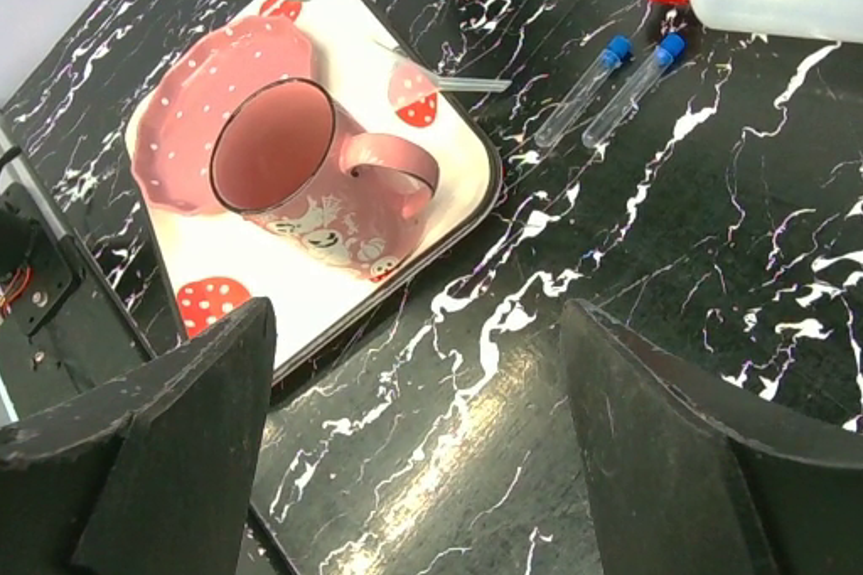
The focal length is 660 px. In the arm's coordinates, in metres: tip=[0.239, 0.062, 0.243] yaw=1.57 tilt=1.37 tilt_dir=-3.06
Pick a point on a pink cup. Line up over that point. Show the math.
Pink cup: pixel (344, 191)
Going straight down, the gripper lands at: (612, 456)
Gap right in the picture ≈ -0.109 m
Gap up in the picture ≈ 0.135 m
Picture right, in the arm's axes = (cos(yaw), sin(yaw)) = (cos(1.57), sin(1.57)) = (0.001, 1.000)
Picture up, in the arm's axes = (-sin(yaw), cos(yaw)) = (-1.000, 0.001)
Move = gap right * picture right + gap up * picture up = -0.109 * (0.001, 1.000) + 0.135 * (-1.000, 0.001) = (-0.135, -0.109) m
New position = tip + move = (0.239, 0.062) + (-0.135, -0.109) = (0.104, -0.047) m
Length of the move = sqrt((-0.135)^2 + (-0.109)^2) = 0.174 m
Lined up to begin with (within 0.02 m)? 0.174 >= 0.02, so no
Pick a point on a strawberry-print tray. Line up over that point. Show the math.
Strawberry-print tray: pixel (221, 262)
Going straight down, the gripper lands at: (612, 456)
Gap right in the picture ≈ -0.279 m
Gap up in the picture ≈ 0.166 m
Picture right, in the arm's axes = (cos(yaw), sin(yaw)) = (cos(1.57), sin(1.57)) = (0.001, 1.000)
Picture up, in the arm's axes = (-sin(yaw), cos(yaw)) = (-1.000, 0.001)
Move = gap right * picture right + gap up * picture up = -0.279 * (0.001, 1.000) + 0.166 * (-1.000, 0.001) = (-0.166, -0.279) m
New position = tip + move = (0.239, 0.062) + (-0.166, -0.279) = (0.073, -0.217) m
Length of the move = sqrt((-0.166)^2 + (-0.279)^2) = 0.325 m
Lined up to begin with (within 0.02 m)? 0.325 >= 0.02, so no
